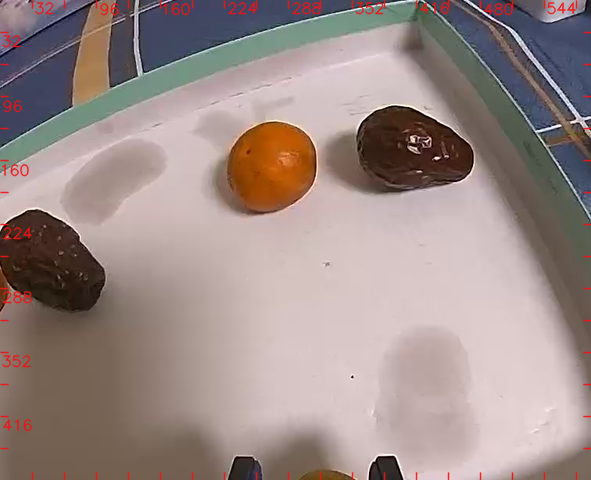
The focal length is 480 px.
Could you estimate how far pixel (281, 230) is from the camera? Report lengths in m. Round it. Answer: 0.19
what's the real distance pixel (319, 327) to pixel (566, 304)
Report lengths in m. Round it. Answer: 0.09
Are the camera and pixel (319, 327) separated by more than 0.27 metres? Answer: no
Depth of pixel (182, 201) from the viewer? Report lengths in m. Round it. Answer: 0.21
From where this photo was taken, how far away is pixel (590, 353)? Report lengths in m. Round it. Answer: 0.14
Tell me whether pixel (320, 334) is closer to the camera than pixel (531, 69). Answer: yes
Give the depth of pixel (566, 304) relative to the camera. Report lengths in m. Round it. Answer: 0.15
